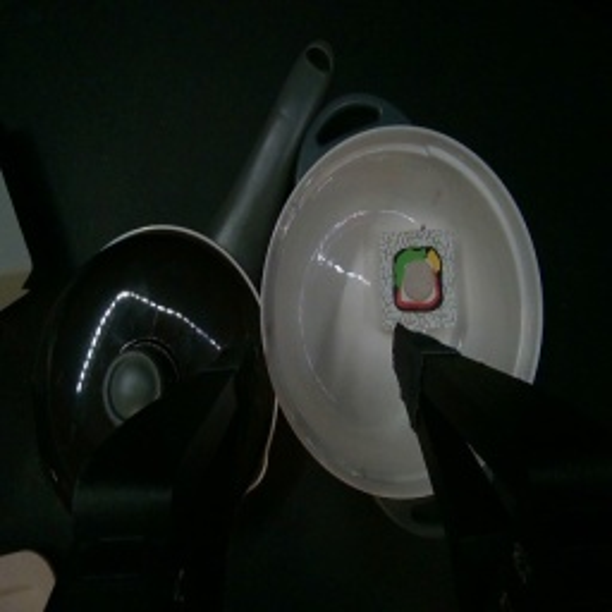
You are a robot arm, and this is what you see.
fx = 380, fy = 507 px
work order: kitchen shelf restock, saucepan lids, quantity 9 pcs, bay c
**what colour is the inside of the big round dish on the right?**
white or pale grey

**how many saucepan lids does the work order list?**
9 pcs

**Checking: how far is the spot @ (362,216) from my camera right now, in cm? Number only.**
20.4

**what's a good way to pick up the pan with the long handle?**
grip it by its handle

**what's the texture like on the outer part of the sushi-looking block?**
speckled, like grains of rice

